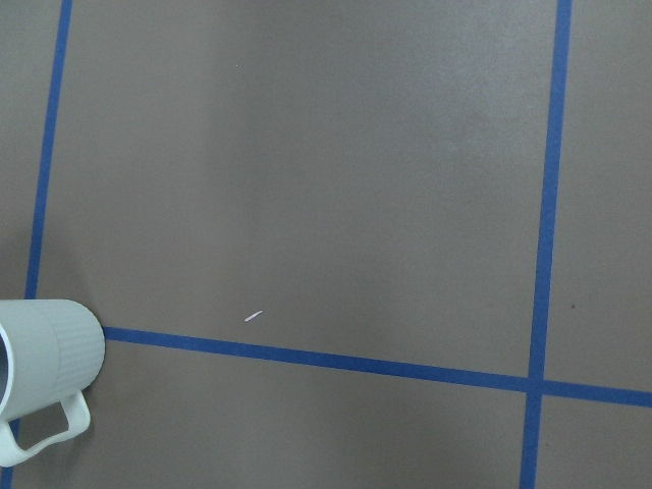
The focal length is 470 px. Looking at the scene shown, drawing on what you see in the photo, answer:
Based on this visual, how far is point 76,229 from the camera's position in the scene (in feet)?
1.254

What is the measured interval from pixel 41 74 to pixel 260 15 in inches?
7.65

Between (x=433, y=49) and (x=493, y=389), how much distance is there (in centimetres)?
25.0

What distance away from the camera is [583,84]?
0.333 metres

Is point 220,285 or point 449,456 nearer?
point 449,456

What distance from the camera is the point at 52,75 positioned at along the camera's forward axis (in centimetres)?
39.6

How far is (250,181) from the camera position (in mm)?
364

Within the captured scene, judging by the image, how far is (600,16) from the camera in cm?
33.4

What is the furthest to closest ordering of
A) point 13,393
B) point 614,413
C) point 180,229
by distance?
point 180,229 > point 614,413 > point 13,393

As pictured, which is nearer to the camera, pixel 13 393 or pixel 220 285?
pixel 13 393

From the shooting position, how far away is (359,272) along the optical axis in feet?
1.137

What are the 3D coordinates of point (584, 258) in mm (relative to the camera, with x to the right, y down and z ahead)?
(177, 11, 325)

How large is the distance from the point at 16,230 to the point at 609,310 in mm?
459

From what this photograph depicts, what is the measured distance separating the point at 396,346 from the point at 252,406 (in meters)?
0.117

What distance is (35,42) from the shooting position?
0.400 meters

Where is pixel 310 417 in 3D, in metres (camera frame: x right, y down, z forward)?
(-0.012, 0.127, 0.344)

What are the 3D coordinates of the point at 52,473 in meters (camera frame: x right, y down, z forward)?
(-0.217, 0.182, 0.371)

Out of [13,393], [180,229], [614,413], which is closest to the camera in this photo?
[13,393]

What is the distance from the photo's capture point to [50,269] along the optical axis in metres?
0.383

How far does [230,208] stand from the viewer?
0.365 meters

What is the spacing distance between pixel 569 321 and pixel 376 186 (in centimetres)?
16.3

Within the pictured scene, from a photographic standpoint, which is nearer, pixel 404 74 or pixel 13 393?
pixel 13 393

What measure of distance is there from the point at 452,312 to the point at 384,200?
94 mm
